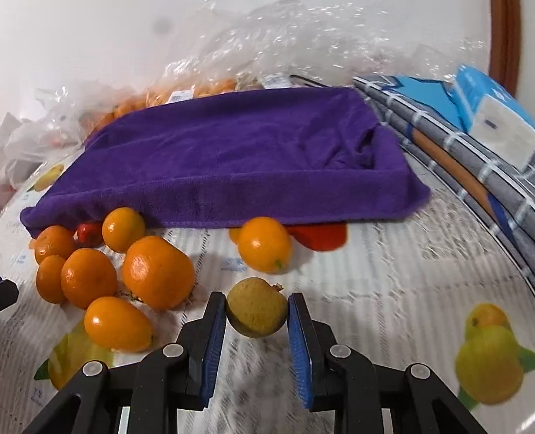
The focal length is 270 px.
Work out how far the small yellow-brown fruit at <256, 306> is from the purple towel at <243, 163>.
170 mm

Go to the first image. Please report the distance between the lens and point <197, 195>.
181 mm

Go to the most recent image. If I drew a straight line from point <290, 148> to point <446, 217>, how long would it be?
155 mm

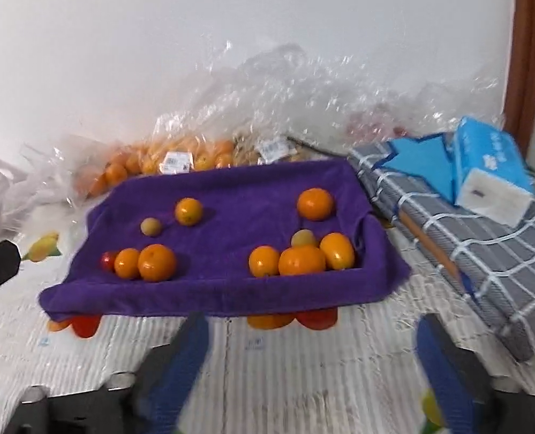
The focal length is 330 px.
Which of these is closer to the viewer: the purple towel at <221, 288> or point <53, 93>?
The purple towel at <221, 288>

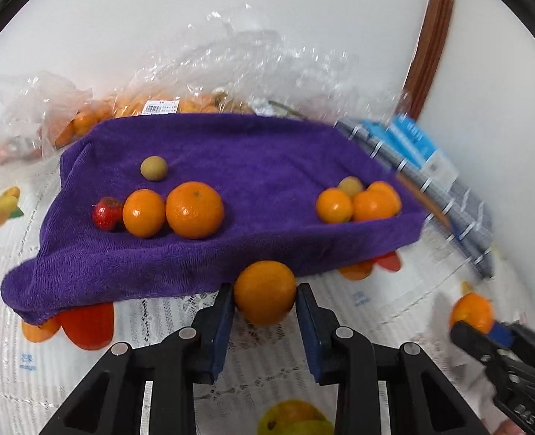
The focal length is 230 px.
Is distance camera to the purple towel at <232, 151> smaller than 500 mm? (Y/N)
Y

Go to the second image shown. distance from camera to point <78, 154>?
446 mm

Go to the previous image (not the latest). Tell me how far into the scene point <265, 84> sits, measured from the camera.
522 mm

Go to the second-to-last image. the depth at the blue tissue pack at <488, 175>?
296 mm

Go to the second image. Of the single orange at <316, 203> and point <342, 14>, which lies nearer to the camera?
The single orange at <316, 203>

